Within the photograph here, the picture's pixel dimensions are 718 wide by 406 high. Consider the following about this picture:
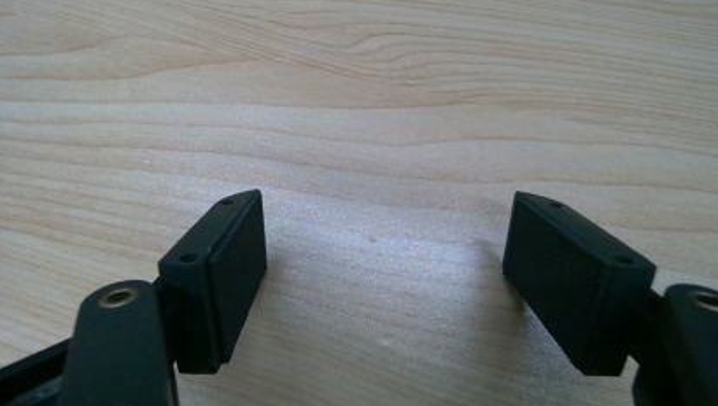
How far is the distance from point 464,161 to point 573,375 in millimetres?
65

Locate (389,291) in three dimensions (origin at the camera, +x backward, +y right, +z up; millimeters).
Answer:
(-102, 8, -24)

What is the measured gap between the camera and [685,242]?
11.0 cm

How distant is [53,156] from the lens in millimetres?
121

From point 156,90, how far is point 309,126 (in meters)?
0.058

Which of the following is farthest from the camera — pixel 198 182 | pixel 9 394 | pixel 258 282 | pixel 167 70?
pixel 167 70

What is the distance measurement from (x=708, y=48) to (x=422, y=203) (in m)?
0.137

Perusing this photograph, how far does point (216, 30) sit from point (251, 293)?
117 mm

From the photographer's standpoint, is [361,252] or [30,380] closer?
[30,380]

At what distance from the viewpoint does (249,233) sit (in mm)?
82

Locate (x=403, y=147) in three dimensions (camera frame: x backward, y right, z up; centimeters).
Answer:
(-12.4, 1.4, 1.8)

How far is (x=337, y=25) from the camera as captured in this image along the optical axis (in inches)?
6.04

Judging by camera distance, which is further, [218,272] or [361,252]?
[361,252]

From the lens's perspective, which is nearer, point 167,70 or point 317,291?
point 317,291

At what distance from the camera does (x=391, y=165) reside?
12.1 cm

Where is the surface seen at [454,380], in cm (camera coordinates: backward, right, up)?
(-9.1, 2.3, -4.3)

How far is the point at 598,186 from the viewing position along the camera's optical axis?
119mm

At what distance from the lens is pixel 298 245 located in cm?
10.7

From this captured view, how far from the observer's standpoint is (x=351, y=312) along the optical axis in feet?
0.324

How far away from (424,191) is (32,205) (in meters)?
0.118

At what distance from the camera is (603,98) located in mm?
136

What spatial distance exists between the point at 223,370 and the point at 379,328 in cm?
3.9

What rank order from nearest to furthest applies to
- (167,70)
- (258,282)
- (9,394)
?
(9,394) < (258,282) < (167,70)
